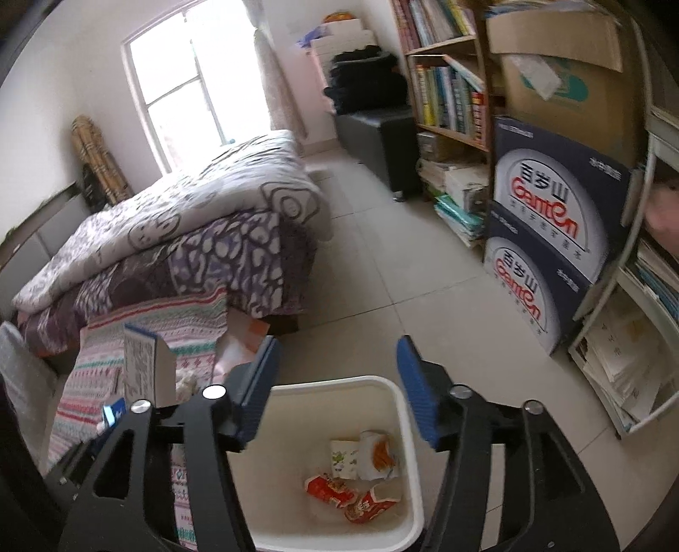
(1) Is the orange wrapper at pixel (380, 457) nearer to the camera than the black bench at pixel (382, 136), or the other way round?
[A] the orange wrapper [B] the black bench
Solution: [A]
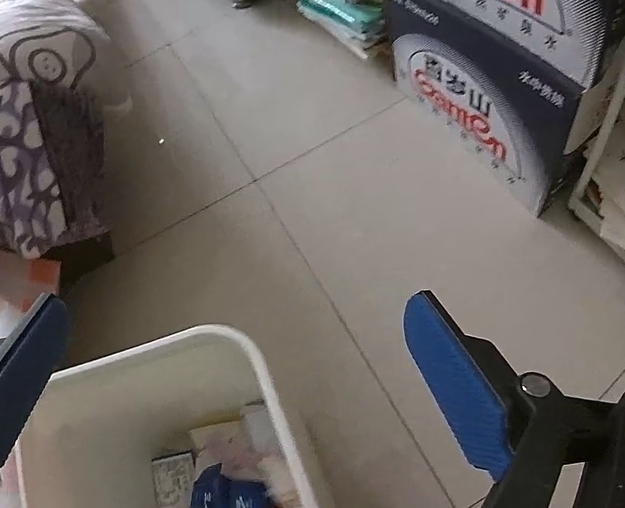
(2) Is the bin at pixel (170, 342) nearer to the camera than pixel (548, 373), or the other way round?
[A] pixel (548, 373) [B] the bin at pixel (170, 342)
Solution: [B]
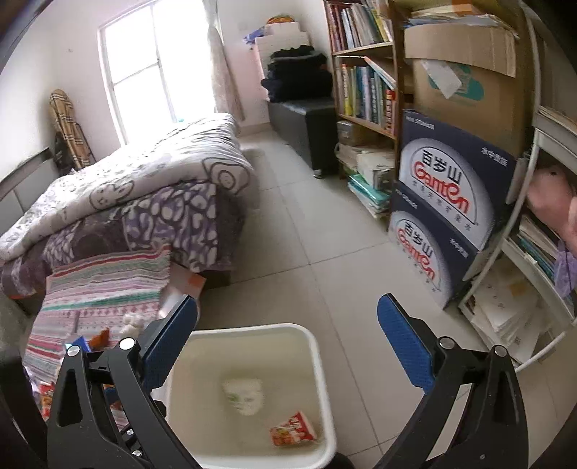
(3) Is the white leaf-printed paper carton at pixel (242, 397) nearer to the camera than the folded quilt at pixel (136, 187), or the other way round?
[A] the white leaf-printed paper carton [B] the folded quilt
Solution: [A]
